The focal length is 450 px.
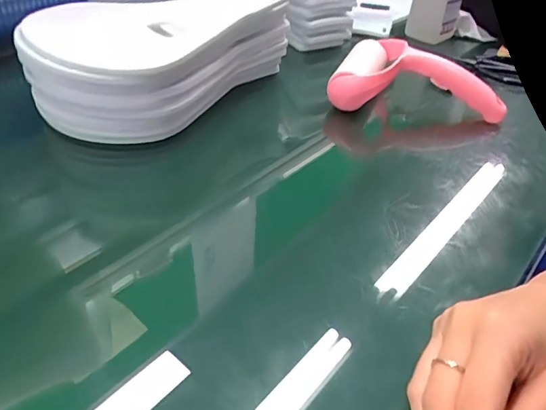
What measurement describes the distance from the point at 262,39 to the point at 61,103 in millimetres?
218

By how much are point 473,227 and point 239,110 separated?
4.216ft

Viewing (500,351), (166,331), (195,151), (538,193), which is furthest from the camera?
(538,193)

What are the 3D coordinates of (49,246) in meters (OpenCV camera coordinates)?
(-0.347, 0.064, 0.703)

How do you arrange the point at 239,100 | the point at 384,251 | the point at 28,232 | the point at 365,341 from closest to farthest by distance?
the point at 239,100, the point at 28,232, the point at 365,341, the point at 384,251

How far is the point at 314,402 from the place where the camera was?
1053 millimetres

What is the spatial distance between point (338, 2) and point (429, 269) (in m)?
1.026

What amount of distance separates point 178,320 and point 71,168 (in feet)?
2.291

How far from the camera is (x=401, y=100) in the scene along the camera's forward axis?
696mm

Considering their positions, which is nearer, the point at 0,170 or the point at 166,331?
the point at 0,170

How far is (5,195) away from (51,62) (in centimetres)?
51.7

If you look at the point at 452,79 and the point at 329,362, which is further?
the point at 329,362

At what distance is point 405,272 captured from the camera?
53.32 inches

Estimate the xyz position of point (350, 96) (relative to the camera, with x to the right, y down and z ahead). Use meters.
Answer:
(0.078, -0.109, 0.455)

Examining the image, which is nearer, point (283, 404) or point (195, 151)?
point (195, 151)

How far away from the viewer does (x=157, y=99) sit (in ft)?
1.242

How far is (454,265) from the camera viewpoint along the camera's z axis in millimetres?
1458

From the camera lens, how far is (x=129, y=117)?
384 mm

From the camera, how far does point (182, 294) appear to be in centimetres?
102.0

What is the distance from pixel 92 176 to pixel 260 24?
22.7 centimetres

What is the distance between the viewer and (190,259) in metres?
0.959

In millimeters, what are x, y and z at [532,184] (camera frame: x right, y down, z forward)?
(989, -79, 1725)

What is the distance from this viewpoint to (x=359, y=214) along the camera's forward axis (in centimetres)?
179.5
